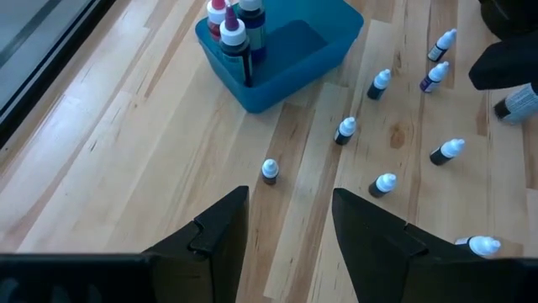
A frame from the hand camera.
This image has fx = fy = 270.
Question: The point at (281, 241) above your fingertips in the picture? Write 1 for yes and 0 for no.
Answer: 0

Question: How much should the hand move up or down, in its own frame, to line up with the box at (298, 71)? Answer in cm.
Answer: up by 4 centimeters

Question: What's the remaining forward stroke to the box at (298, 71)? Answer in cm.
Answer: 24 centimeters

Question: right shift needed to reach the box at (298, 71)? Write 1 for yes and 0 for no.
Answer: 1

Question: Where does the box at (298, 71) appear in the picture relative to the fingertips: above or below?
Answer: above

